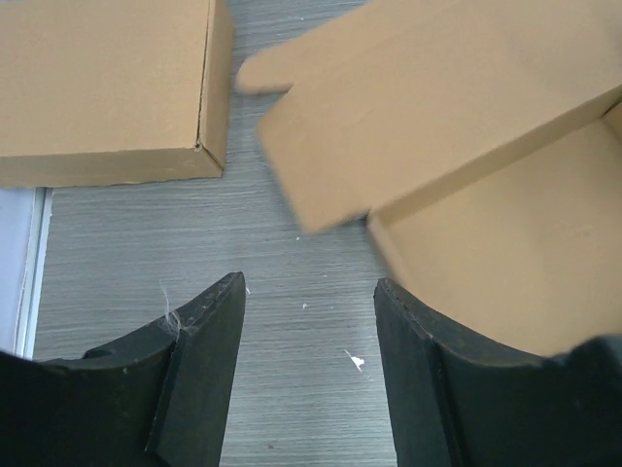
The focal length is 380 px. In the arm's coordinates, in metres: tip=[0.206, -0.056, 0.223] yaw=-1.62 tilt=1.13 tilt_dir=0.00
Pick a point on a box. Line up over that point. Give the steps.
Box: at (452, 125)
Where the gripper would land: (329, 310)
Error right in the image ≈ 0.109 m
Error up in the image ≈ 0.152 m
Image right, in the arm's axes = (cos(yaw), sin(yaw)) = (cos(-1.62), sin(-1.62)) = (-0.049, -0.999)
Image up, in the arm's axes = (-sin(yaw), cos(yaw)) = (0.999, -0.049)
Move = error right · image right + error up · image up = 0.109 · (-0.049, -0.999) + 0.152 · (0.999, -0.049) = (0.147, -0.116) m
New position = tip + move = (0.206, -0.056) + (0.147, -0.116) = (0.353, -0.172) m
Distance to move = √(0.147² + (-0.116)²) = 0.187 m
Lined up before moving (within 0.02 m)? 0.187 ≥ 0.02, so no
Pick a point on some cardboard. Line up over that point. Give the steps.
Cardboard: at (115, 85)
Where the gripper would land: (329, 310)
Error right in the image ≈ -0.202 m
Error up in the image ≈ 0.207 m
Image right, in the arm's axes = (cos(yaw), sin(yaw)) = (cos(-1.62), sin(-1.62)) = (-0.049, -0.999)
Image up, in the arm's axes = (-sin(yaw), cos(yaw)) = (0.999, -0.049)
Move = error right · image right + error up · image up = -0.202 · (-0.049, -0.999) + 0.207 · (0.999, -0.049) = (0.217, 0.192) m
New position = tip + move = (0.206, -0.056) + (0.217, 0.192) = (0.423, 0.136) m
Distance to move = √(0.217² + 0.192²) = 0.290 m
Lined up before moving (within 0.02 m)? 0.290 ≥ 0.02, so no
